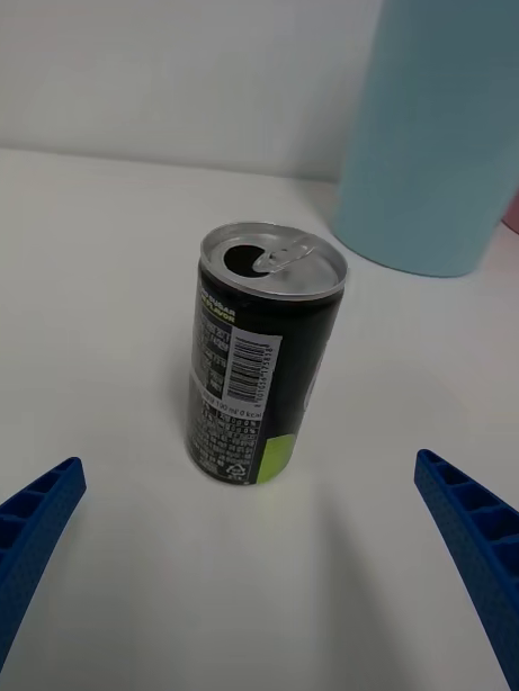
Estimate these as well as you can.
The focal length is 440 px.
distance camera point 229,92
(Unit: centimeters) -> 47.2 cm
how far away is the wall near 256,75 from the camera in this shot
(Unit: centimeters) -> 46.5 cm
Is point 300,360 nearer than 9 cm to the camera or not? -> no
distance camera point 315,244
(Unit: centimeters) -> 16.5 cm
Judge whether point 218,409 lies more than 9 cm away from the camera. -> yes
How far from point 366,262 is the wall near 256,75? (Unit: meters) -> 0.247 m
